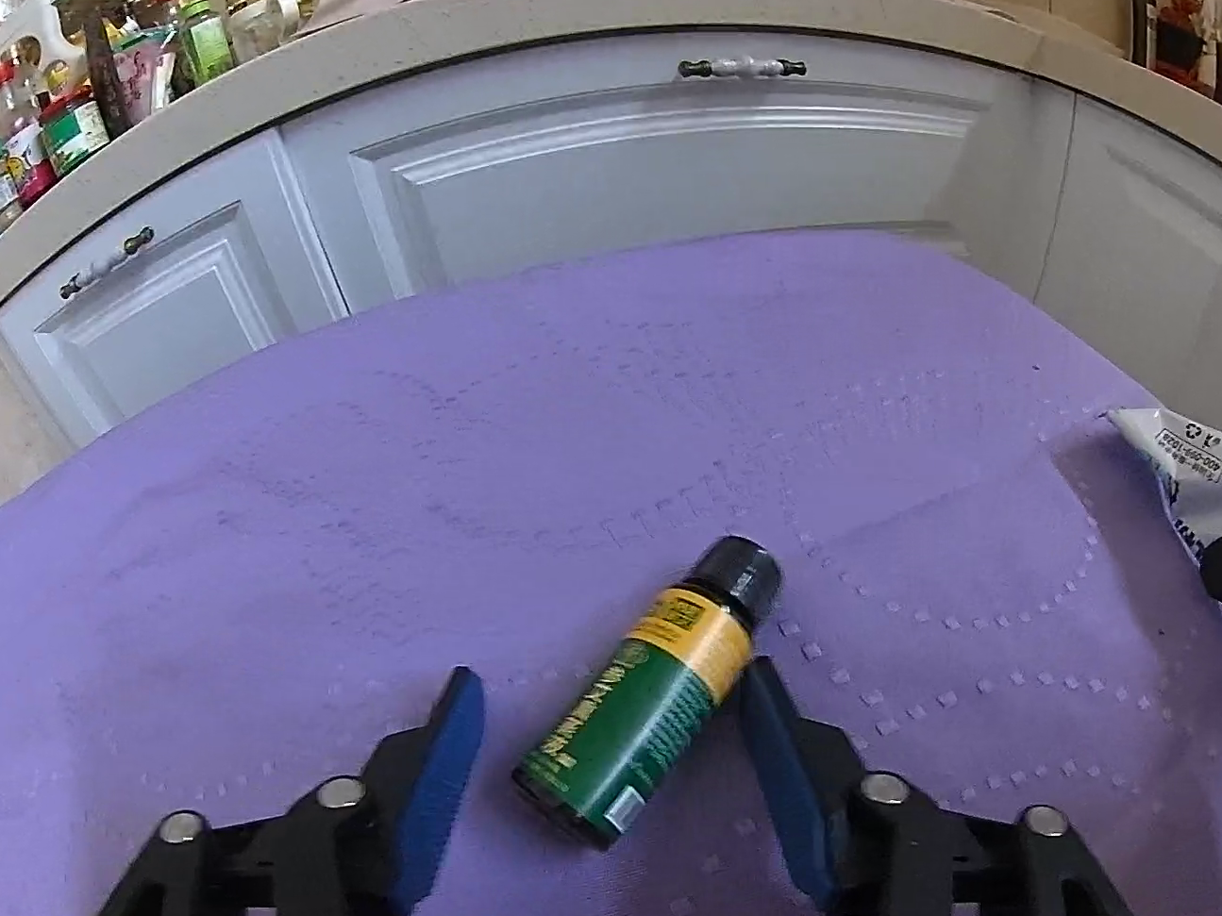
<question>in the frame, does the bottle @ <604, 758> sit left or right of the purple cloth @ <253, 584>?
1. right
2. left</question>
<answer>1. right</answer>
<question>Ignoring horizontal offset, is the bottle down or up from the purple cloth @ <253, 584> in the frame?
1. down
2. up</question>
<answer>1. down</answer>
<question>For grasp planning: is the width of the bottle more than 5 centimetres?
1. No
2. Yes</question>
<answer>1. No</answer>
<question>Which is it for the purple cloth @ <253, 584> to reach the bottle: farther from the camera, or closer to it?
1. closer
2. farther</question>
<answer>1. closer</answer>
